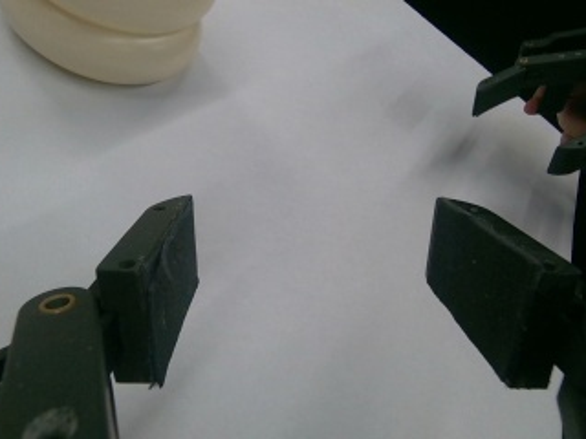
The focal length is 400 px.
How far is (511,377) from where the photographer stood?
0.258 ft

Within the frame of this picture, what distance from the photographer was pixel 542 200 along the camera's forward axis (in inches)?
14.65

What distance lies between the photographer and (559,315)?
0.242ft

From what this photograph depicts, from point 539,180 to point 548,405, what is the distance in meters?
0.23

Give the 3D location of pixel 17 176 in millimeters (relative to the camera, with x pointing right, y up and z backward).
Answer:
(-115, 18, -160)

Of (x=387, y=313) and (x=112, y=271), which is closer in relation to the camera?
(x=112, y=271)

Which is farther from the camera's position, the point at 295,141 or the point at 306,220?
the point at 295,141

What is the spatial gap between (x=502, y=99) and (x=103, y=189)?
277 mm

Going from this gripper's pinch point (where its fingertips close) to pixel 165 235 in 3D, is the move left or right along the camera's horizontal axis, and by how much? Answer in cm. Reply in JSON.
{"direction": "left", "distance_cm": 3.1}

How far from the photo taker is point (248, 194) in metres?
0.21

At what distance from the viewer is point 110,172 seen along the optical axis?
7.13 inches

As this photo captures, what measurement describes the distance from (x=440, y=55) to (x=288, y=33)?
20.4 cm

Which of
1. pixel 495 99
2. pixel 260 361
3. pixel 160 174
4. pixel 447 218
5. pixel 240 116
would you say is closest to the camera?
pixel 447 218

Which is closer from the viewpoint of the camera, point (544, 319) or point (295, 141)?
point (544, 319)

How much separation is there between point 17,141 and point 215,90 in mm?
116

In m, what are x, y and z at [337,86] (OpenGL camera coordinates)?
(0.035, 0.104, -0.315)

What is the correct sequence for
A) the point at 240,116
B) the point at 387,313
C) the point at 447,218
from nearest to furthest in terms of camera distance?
the point at 447,218 → the point at 387,313 → the point at 240,116

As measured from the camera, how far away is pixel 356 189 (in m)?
0.26

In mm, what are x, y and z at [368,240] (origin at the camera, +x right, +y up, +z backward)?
(45, -13, -240)

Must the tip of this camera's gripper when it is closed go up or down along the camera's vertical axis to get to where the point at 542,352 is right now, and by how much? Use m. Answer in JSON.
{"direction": "down", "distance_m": 0.023}

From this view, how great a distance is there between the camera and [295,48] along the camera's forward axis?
31.7 centimetres

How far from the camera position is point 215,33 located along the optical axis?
10.93 inches

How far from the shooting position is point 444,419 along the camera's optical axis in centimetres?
19.8

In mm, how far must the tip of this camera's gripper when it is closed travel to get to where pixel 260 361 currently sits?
84

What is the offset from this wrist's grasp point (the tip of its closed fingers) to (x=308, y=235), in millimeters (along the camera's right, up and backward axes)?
(4, -7, -108)

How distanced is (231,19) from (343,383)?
0.26 metres

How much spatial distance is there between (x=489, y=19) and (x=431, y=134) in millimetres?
818
